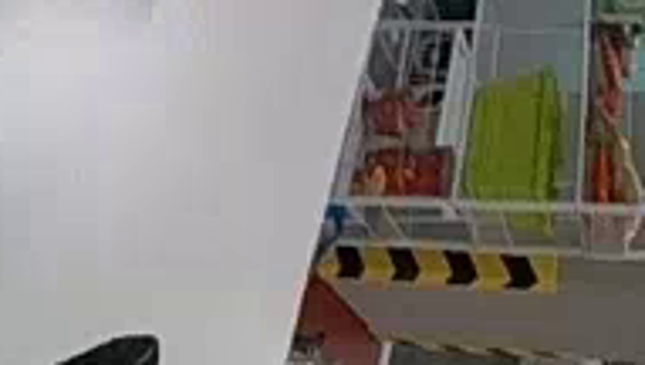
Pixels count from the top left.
Question: From this vantage point, how far off is the spot at (302, 343)? Roughly is fine. Reply in plain English.
Answer: 222 cm from the camera.

Question: At what distance from the camera does the spot at (65, 82) appear? Roughly is fine. Reply in plain English.
Answer: Close to 35 cm.

Question: What distance is the spot at (143, 224) from the camera at? Roughly is fine. Reply in plain English.
Answer: Approximately 40 cm.

Question: Which is the far one, the spot at (62, 268) or the spot at (535, 42)? Reply in plain English.
Answer: The spot at (535, 42), it's more distant.

Question: As seen in the photo, which lies farther from the camera: the spot at (390, 251) or the spot at (184, 174)? Reply in plain English.
Answer: The spot at (390, 251) lies farther out.

